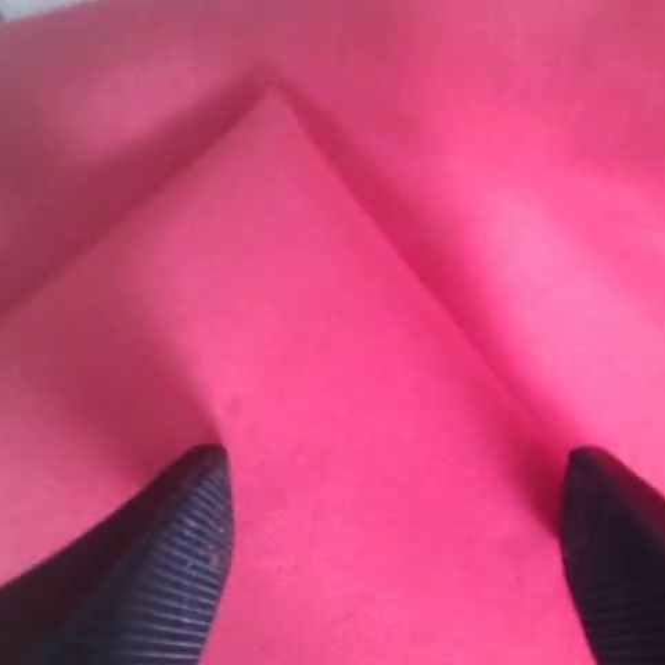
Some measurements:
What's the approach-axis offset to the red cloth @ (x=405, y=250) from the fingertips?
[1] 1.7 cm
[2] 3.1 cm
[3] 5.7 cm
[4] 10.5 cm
[2] 3.1 cm
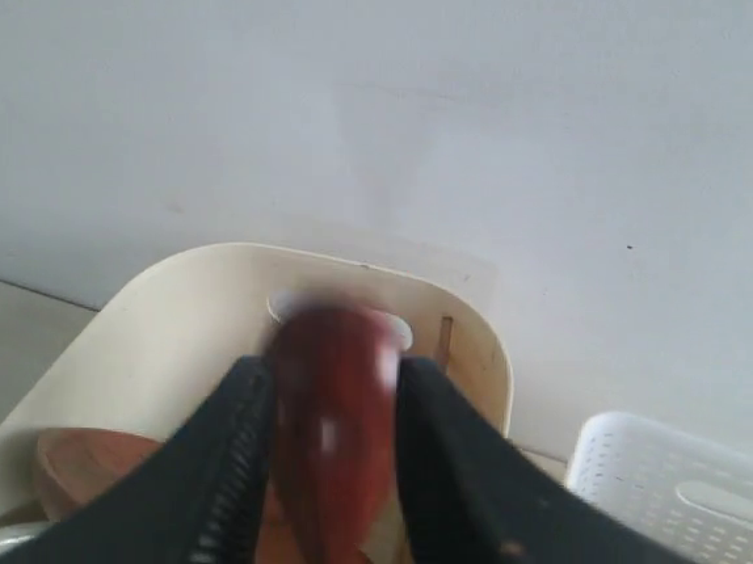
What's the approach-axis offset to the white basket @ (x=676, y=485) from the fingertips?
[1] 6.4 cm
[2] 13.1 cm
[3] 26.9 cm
[2] 13.1 cm
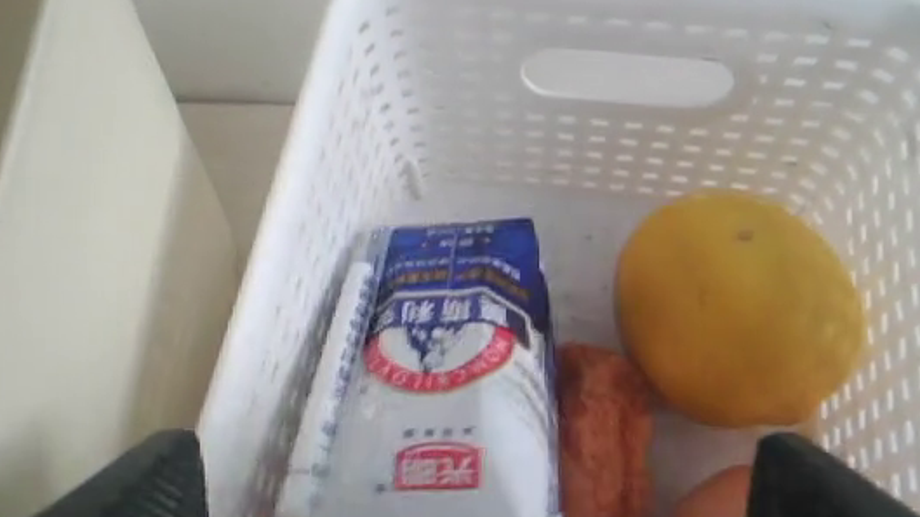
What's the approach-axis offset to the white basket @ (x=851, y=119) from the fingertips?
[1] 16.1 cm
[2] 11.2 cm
[2] 11.2 cm
